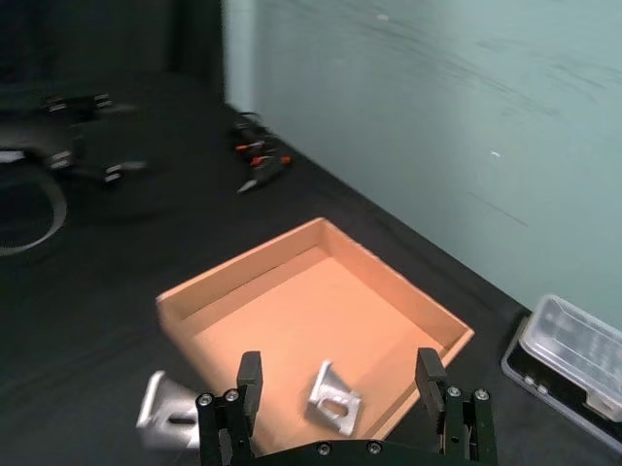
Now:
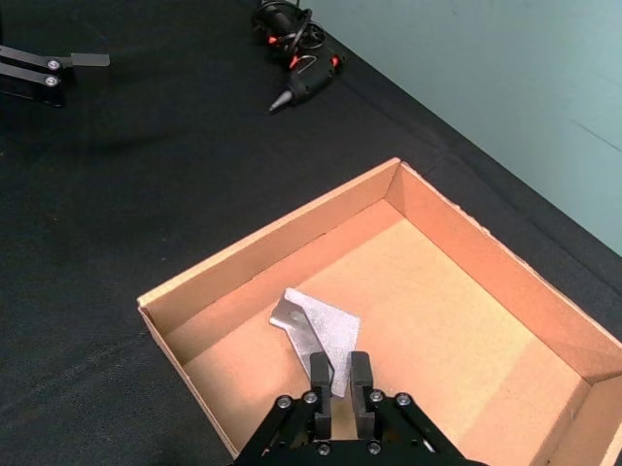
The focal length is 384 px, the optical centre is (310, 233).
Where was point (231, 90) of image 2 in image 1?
[214, 181]
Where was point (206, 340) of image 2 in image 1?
[200, 327]
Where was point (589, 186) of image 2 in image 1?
[491, 240]
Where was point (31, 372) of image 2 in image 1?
[92, 345]
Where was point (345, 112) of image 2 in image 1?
[293, 192]
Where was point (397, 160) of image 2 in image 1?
[321, 218]
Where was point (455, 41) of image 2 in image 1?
[382, 140]
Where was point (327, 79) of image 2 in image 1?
[280, 171]
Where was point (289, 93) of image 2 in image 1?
[253, 181]
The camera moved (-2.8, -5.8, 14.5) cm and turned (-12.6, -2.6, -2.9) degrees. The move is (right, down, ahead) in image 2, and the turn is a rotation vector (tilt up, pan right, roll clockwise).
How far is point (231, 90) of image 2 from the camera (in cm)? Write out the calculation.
In image 1: (214, 181)
Lens distortion: small
Corrected for the turn = (214, 181) rotated by (12.6, 2.6, 2.9) degrees = (232, 87)
Disparity in y = 87 − 90 = -3 px, too small to triangulate
Depth by eye ≈ 36.4 cm
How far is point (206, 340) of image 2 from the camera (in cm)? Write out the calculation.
In image 1: (200, 327)
Lens distortion: small
Corrected for the turn = (200, 327) rotated by (12.6, 2.6, 2.9) degrees = (219, 235)
Disparity in y = 235 − 340 = -105 px
Pixels from centre = 235 − 233 = 2 px
Depth = (focal length × move down − pixels from centre × move ahead) ÷ disparity = (384 × (-5.8) − 2 × 14.5) ÷ (-105) = (-2227.2 − 29) ÷ (-105) = -2256.2 ÷ (-105) = 21.5 cm
